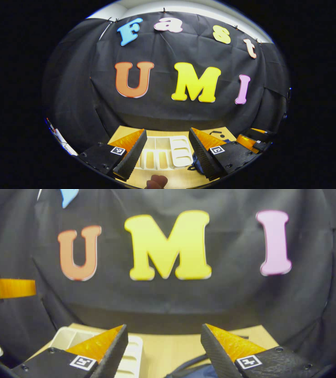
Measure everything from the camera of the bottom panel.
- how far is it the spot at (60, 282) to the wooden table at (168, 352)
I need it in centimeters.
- 74.5 cm.
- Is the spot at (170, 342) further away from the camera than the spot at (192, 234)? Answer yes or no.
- Yes.
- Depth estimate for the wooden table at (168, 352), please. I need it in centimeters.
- 63.6 cm.
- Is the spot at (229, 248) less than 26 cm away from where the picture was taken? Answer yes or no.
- No.
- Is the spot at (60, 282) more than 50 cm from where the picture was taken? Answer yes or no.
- Yes.
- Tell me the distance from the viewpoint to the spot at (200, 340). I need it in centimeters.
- 70.4 cm.
